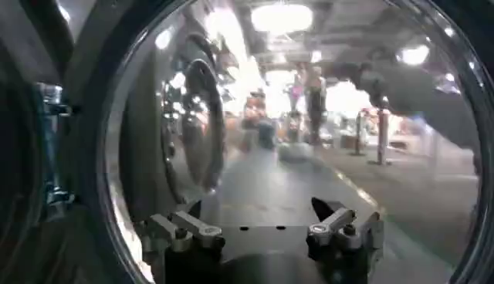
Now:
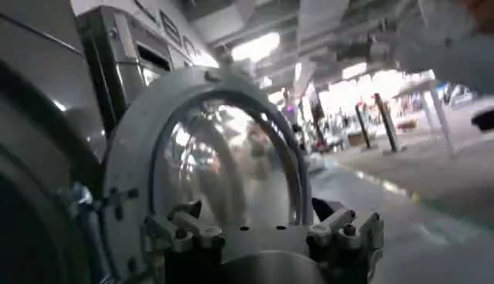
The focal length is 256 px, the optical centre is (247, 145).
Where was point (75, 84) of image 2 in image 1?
out of view
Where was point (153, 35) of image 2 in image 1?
out of view
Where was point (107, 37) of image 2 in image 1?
out of view
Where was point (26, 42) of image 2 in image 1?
out of view
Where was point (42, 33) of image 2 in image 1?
out of view
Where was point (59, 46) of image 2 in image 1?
out of view
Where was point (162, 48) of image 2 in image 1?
out of view
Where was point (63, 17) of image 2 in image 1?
out of view
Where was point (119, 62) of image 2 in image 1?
out of view
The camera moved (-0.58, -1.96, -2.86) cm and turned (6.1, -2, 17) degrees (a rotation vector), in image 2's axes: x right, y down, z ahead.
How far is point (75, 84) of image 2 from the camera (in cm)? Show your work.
Match in image 1: out of view, so can't triangulate
Depth by eye ≈ 41.7 cm
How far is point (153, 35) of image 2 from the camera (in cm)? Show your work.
Match in image 1: out of view, so can't triangulate
Depth by eye ≈ 67.6 cm
